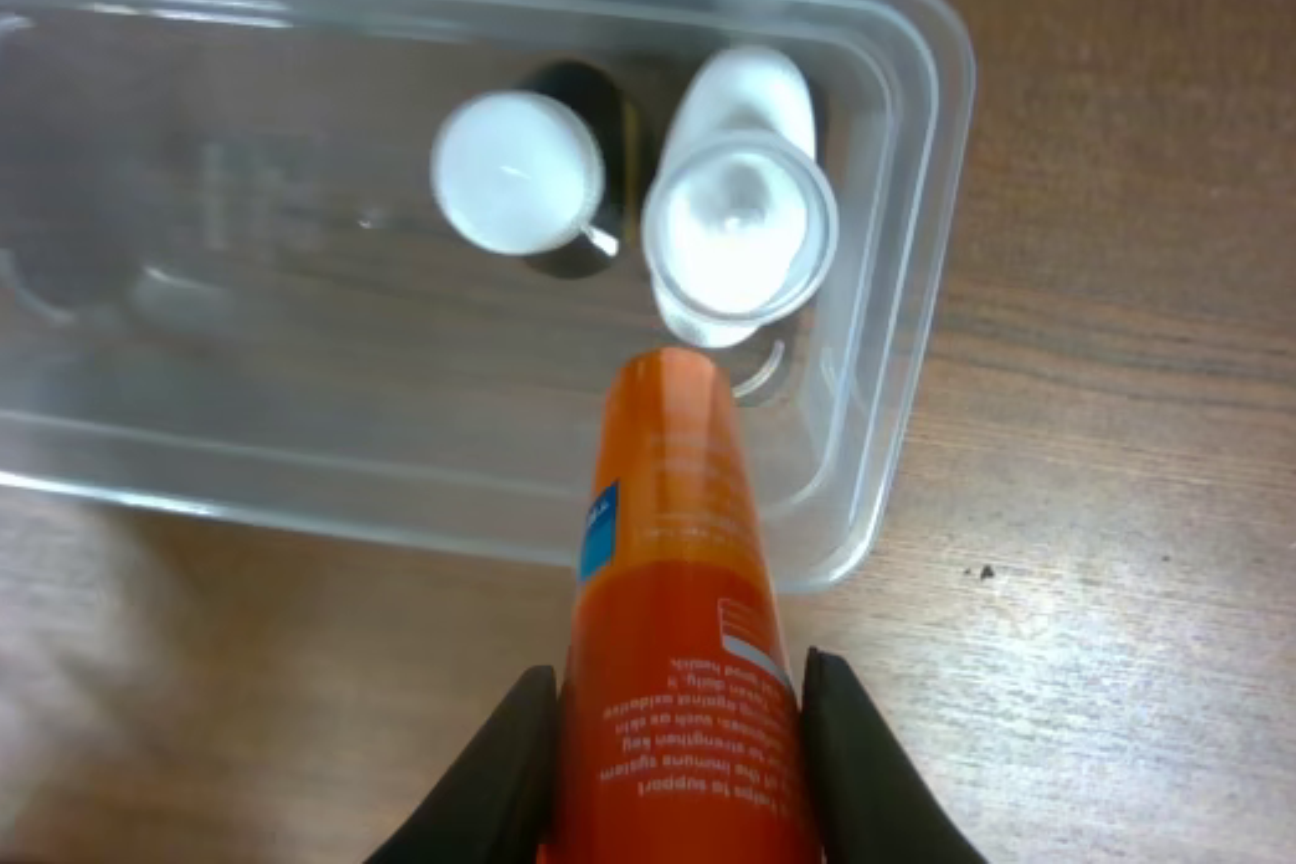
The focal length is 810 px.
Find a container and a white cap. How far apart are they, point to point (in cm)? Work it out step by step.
Container: pixel (189, 326), depth: about 29.4 cm
White cap: pixel (515, 157), depth: about 15.0 cm
Difference in the image plane: about 14.3 cm
Depth difference = 29.4 - 15.0 = 14.4 cm
Distance = sqrt(difference in the image plane^2 + depth difference^2) = sqrt(14.3^2 + 14.4^2) = 20.3 cm
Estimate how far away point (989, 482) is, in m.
0.28
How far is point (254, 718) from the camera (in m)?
0.35
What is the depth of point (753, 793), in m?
0.07
